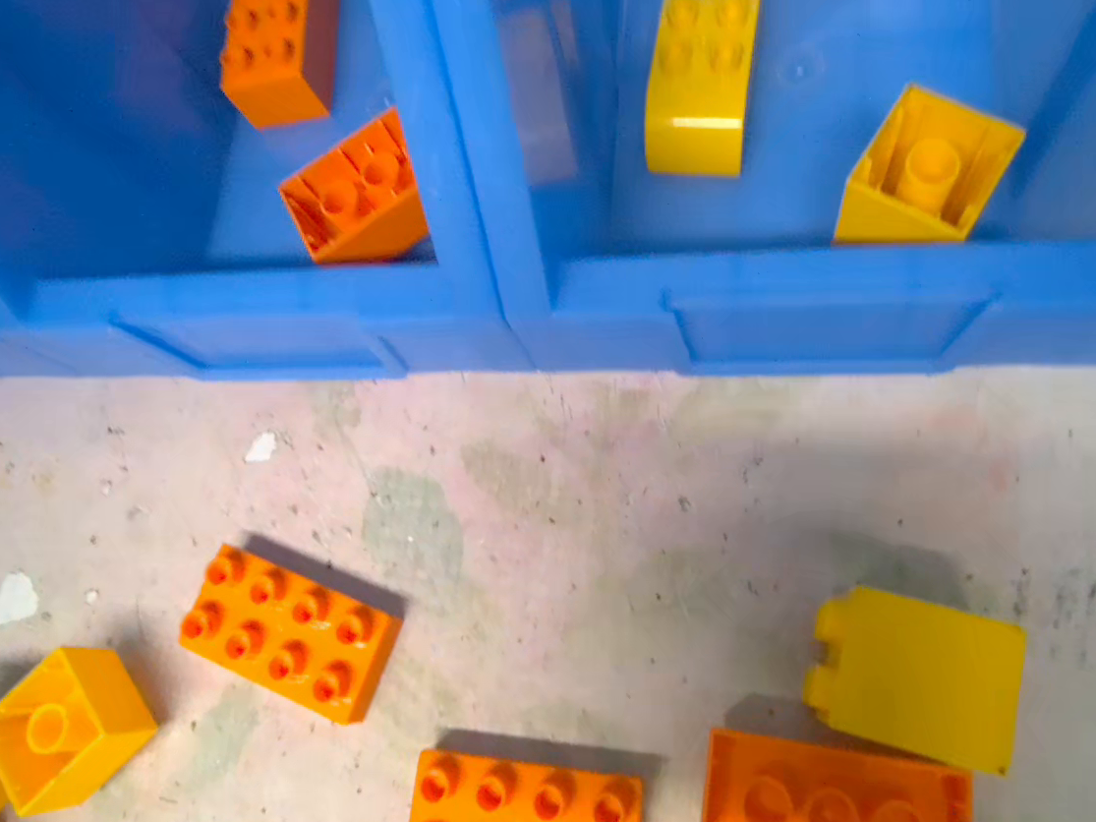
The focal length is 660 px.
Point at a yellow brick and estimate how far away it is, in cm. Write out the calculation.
Position in the image: (941, 151)
Edge pixels: (868, 150), (980, 214)
Apparent span = sqrt((980 - 868)^2 + (214 - 150)^2) = 129 px
True span ≈ 3.2 cm
Depth = focal length * true span / apparent span = 660 * 3.2 / 129 = 16.4 cm
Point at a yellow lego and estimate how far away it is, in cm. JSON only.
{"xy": [915, 684], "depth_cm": 15.7}
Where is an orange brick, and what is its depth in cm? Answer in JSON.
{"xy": [272, 626], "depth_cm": 20.9}
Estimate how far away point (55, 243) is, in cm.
19.3
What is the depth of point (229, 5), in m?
0.26
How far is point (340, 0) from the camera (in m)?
0.27
